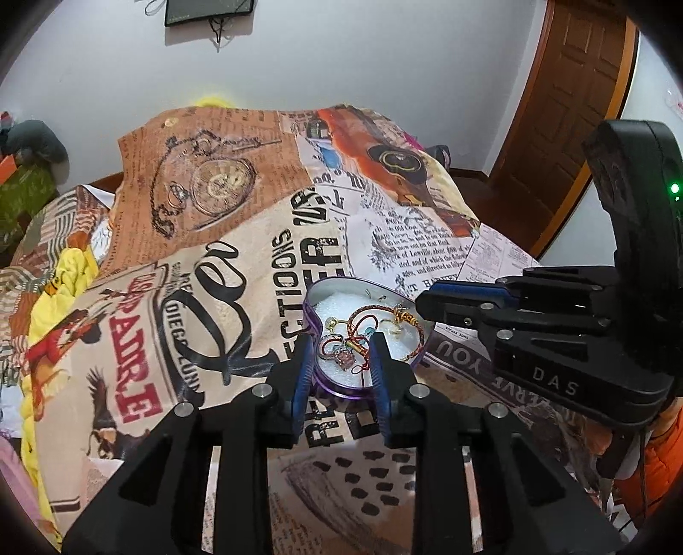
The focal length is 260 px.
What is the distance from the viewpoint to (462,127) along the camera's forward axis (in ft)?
5.037

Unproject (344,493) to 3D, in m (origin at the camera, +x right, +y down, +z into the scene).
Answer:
(0.001, 0.126, 0.113)

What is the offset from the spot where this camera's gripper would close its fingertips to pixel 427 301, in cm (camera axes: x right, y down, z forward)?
(5.0, -1.9, 1.8)

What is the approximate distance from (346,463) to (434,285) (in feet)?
0.408

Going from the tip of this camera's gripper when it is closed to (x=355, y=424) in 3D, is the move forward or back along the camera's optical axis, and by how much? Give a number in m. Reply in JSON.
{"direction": "forward", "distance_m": 0.020}

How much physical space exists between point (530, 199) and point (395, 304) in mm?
1976

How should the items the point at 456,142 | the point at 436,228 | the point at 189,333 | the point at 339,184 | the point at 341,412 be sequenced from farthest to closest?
1. the point at 456,142
2. the point at 339,184
3. the point at 436,228
4. the point at 189,333
5. the point at 341,412

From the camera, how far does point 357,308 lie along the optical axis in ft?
0.664

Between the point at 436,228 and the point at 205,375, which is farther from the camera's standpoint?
the point at 436,228

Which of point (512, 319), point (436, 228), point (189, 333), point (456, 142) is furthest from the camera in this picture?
point (456, 142)

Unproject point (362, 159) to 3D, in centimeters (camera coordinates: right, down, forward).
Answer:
(4.7, -27.4, 58.0)

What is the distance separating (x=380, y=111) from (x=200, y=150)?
1239 millimetres

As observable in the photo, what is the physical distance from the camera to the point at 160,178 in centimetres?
37.4

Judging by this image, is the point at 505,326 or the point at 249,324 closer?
the point at 505,326

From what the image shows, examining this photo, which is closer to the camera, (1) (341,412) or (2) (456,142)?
(1) (341,412)

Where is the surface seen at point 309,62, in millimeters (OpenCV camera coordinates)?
(-160, -1040, 967)

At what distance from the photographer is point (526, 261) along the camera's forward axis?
0.989 ft

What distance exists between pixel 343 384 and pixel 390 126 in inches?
28.36

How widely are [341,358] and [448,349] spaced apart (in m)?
0.101

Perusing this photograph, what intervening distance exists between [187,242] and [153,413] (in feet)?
0.965

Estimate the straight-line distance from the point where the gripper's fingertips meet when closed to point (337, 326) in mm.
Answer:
55

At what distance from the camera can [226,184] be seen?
17.00 inches

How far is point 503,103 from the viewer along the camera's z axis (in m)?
1.417

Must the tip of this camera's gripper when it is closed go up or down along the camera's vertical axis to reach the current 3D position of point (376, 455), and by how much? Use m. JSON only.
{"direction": "down", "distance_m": 0.078}

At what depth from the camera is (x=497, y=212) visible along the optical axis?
165.6 cm

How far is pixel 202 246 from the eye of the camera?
0.349 m

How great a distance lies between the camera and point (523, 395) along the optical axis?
16.9 cm
